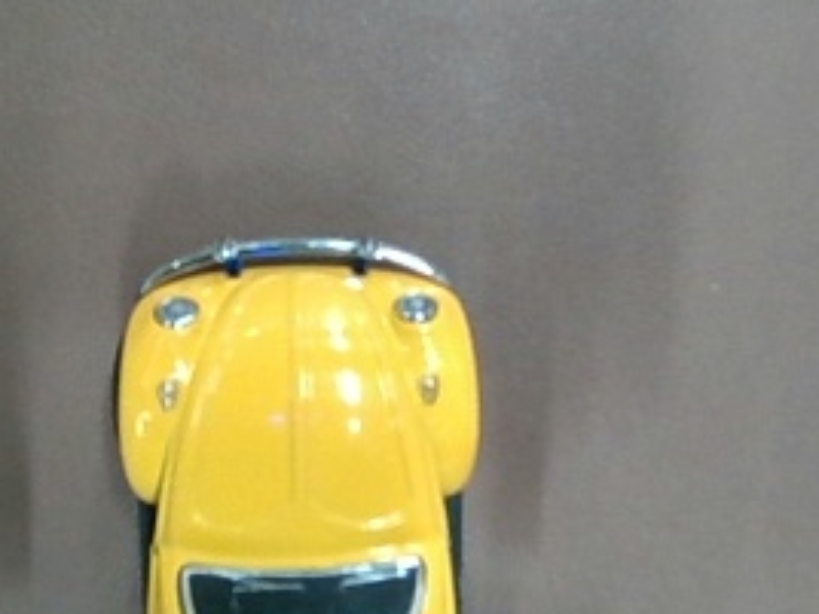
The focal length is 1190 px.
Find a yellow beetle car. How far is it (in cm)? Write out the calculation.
Pixel: (294, 374)
Edge pixels: (145, 604), (456, 604)
Span in the image = 456 - 145 = 311 px
Actual span ≈ 3.9 cm
Depth = focal length × actual span / span in the image = 1190 × 3.9 / 311 = 14.9 cm
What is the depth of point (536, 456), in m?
0.17
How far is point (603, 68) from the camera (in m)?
0.17
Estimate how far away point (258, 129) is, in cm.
16.6
